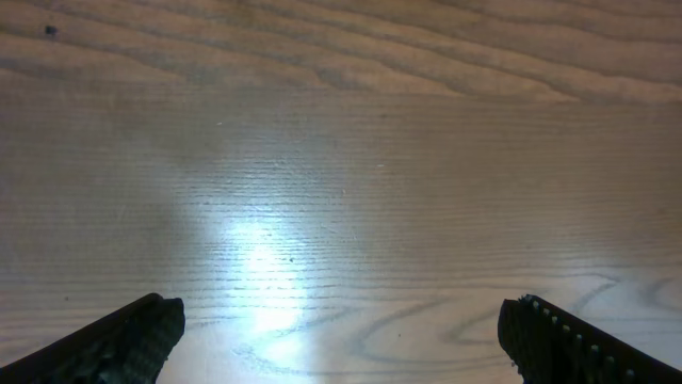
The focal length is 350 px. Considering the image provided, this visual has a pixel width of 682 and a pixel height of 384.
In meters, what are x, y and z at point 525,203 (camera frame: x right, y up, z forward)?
(0.157, -0.009, 0.296)

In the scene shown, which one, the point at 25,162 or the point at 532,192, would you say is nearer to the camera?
the point at 25,162

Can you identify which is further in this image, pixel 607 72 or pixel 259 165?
pixel 607 72

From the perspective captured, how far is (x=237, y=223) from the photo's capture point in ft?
0.810

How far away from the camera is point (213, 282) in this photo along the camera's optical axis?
0.260 metres

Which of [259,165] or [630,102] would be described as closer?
[259,165]

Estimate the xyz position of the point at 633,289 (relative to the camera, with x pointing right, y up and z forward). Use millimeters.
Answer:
(312, -104, 369)

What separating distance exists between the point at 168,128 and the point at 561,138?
294 millimetres

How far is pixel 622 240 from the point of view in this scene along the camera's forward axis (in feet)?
1.110

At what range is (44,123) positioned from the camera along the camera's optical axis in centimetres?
20.0

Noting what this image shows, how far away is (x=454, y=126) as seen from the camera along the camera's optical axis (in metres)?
0.257

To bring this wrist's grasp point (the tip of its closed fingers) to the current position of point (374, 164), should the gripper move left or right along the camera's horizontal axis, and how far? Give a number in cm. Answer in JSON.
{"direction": "right", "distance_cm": 2.4}

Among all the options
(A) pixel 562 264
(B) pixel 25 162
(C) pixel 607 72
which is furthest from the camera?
(A) pixel 562 264

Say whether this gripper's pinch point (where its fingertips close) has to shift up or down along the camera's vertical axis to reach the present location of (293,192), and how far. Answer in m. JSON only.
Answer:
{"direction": "up", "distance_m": 0.034}

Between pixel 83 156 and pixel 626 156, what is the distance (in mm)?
418

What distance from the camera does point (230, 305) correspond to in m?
0.270

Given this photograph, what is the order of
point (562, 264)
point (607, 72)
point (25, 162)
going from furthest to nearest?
point (562, 264) > point (607, 72) > point (25, 162)

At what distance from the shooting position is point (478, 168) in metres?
0.274

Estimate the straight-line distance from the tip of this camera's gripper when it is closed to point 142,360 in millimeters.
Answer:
49

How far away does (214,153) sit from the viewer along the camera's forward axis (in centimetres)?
22.6

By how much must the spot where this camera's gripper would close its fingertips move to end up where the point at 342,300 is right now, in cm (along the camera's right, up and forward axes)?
(0.0, -5.6, 19.6)

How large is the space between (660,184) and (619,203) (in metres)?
0.044

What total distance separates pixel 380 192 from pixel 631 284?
12.28 inches

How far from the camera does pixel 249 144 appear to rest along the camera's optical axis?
22.9 cm

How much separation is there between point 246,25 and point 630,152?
33.0cm

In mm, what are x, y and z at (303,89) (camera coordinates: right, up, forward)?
(-26, 67, 224)

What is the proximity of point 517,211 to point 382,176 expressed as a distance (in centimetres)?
13.1
